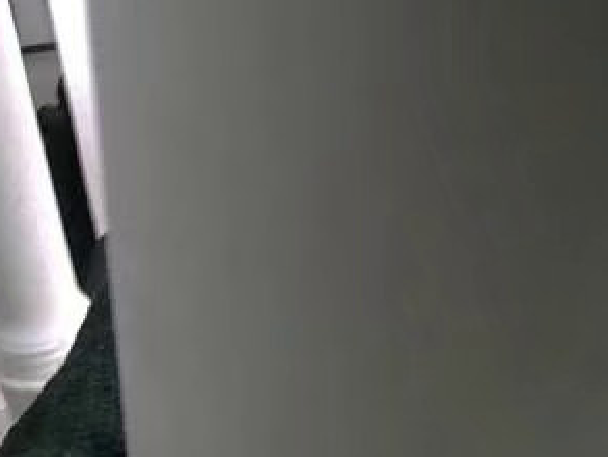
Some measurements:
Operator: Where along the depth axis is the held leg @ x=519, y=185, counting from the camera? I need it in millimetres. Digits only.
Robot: 52
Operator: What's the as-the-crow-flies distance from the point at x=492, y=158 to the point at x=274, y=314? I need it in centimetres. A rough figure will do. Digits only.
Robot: 2
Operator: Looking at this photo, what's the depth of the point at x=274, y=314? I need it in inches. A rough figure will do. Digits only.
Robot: 2
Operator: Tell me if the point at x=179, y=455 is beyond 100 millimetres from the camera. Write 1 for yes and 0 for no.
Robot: 0
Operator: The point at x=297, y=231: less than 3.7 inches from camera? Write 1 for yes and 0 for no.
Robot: 1
